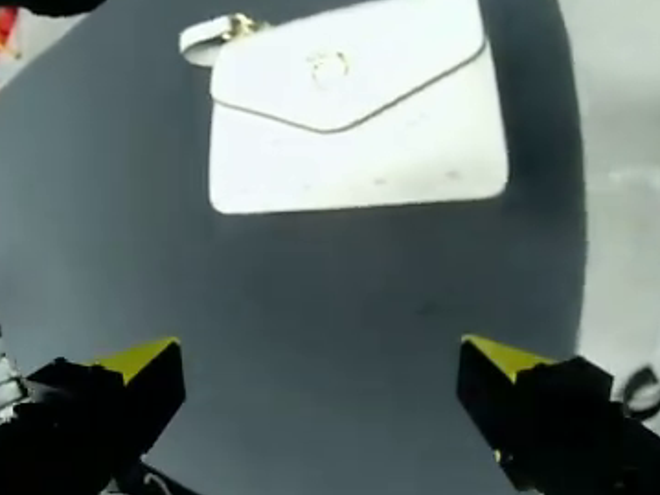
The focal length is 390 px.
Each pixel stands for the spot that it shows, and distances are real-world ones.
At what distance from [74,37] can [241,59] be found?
1.304ft

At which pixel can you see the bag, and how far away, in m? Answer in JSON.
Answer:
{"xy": [357, 109], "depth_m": 0.215}

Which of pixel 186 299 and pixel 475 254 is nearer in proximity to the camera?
pixel 475 254

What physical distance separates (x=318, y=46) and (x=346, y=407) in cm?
29.3

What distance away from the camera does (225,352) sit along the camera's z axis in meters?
0.38

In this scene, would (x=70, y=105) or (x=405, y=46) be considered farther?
(x=70, y=105)

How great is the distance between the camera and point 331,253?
311mm

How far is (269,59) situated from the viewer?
236 mm

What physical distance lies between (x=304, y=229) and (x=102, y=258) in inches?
12.06

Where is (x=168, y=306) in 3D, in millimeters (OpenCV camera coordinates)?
(-178, 69, 405)

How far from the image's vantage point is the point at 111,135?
40.4 cm

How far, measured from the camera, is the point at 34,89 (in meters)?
0.49

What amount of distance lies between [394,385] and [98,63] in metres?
0.51

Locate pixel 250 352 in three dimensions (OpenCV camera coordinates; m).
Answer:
(-0.076, 0.103, 0.365)

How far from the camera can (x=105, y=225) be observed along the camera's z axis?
1.420ft

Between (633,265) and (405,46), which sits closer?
(405,46)

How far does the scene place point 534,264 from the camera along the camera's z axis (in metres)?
0.25

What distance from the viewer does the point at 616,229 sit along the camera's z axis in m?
0.22
